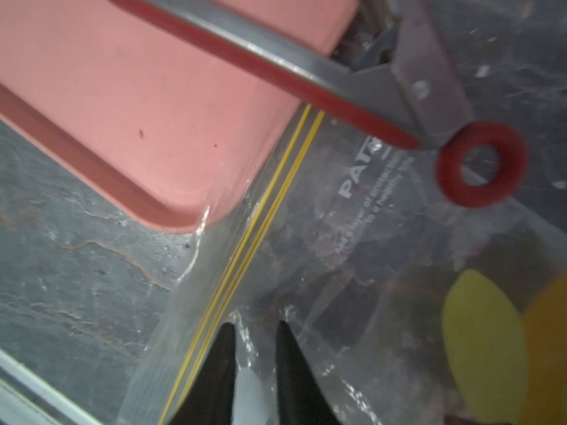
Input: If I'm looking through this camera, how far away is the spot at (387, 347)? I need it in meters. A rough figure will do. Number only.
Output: 0.12
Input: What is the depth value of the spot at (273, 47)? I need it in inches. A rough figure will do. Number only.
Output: 3
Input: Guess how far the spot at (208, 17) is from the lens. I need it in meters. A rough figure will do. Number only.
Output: 0.07
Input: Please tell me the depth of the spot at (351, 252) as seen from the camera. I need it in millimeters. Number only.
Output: 111
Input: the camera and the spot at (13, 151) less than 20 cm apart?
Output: Yes.
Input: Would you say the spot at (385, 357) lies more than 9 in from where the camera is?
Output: No.
